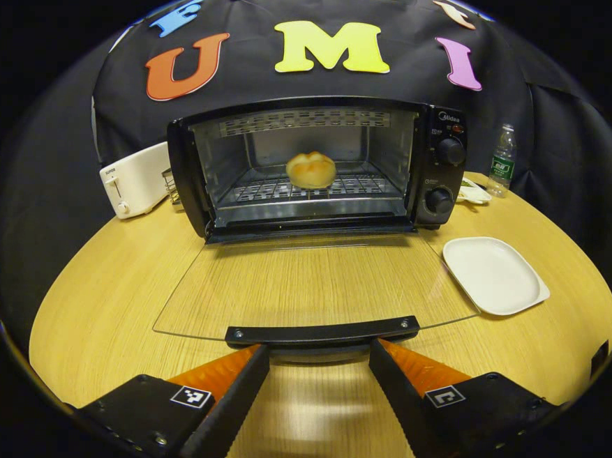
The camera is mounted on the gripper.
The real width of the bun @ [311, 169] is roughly 0.067 metres.
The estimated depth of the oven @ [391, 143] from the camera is 0.275 metres.
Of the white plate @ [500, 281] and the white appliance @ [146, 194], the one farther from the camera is the white appliance.
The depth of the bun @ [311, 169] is 0.274 metres.
